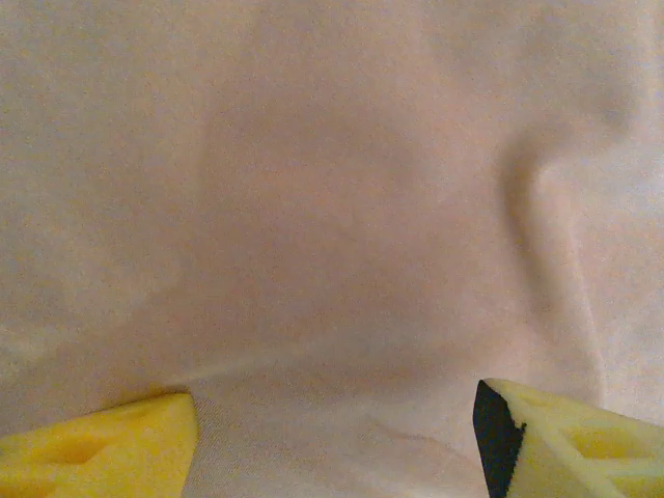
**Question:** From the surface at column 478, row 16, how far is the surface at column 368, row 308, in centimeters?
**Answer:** 6.6

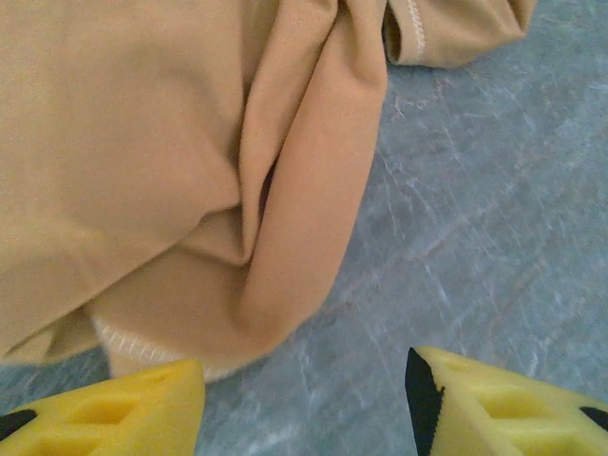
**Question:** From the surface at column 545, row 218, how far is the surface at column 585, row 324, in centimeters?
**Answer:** 7.1

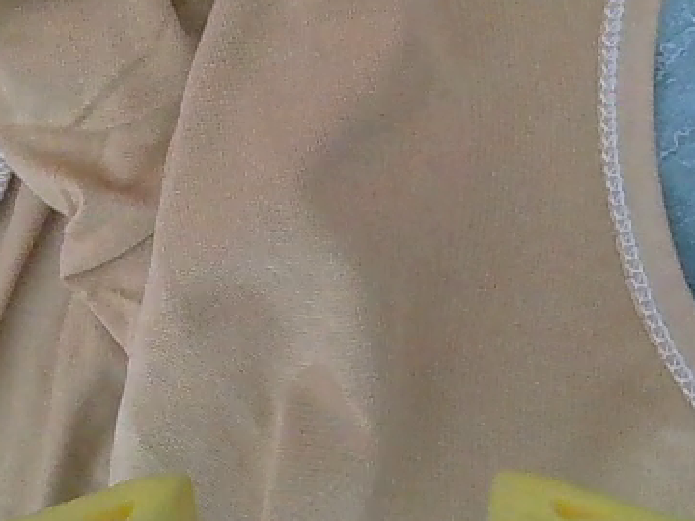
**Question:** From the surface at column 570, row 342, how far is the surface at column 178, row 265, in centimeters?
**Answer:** 9.2

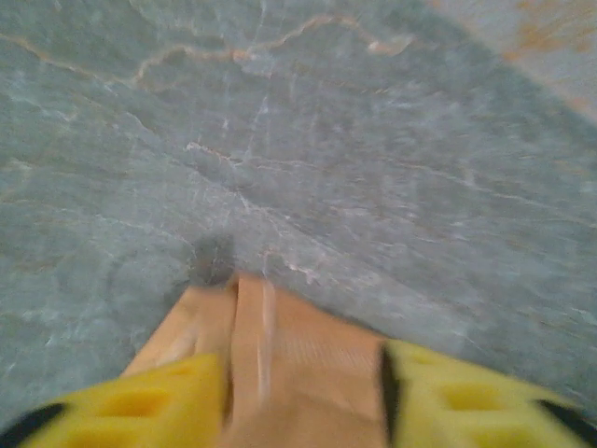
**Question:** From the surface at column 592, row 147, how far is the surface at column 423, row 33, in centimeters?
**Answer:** 16.6

